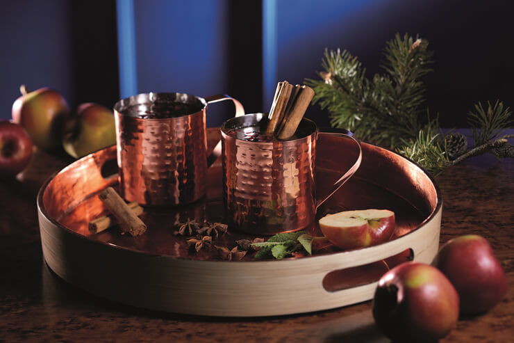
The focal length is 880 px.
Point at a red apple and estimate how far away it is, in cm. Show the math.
Position in the image: (415, 303)
Edge pixels: (374, 297), (458, 310)
Size in the image = sqrt((458 - 374)^2 + (310 - 297)^2) = 85 px
Physical size: about 6.1 cm
Distance = focal length * physical size / size in the image = 880 * 6.1 / 85 = 63.2 cm
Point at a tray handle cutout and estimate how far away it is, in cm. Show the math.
Position in the image: (364, 273)
Edge pixels: (323, 286), (413, 254)
Size in the image = sqrt((413 - 323)^2 + (286 - 254)^2) = 96 px
Physical size: about 8.0 cm
Distance = focal length * physical size / size in the image = 880 * 8.0 / 96 = 73.3 cm
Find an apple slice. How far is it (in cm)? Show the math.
Position in the image: (358, 227)
Edge pixels: (321, 231), (394, 225)
Size in the image = sqrt((394 - 321)^2 + (231 - 225)^2) = 73 px
Physical size: about 6.4 cm
Distance = focal length * physical size / size in the image = 880 * 6.4 / 73 = 77.2 cm
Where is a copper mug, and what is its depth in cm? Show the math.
Position in the image: (274, 177)
Edge pixels: (224, 191), (361, 154)
Size in the image = sqrt((361 - 224)^2 + (191 - 154)^2) = 142 px
Physical size: about 13.0 cm
Distance = focal length * physical size / size in the image = 880 * 13.0 / 142 = 80.6 cm
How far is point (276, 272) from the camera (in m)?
0.677
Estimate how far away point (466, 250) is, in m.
0.677
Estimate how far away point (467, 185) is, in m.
1.013
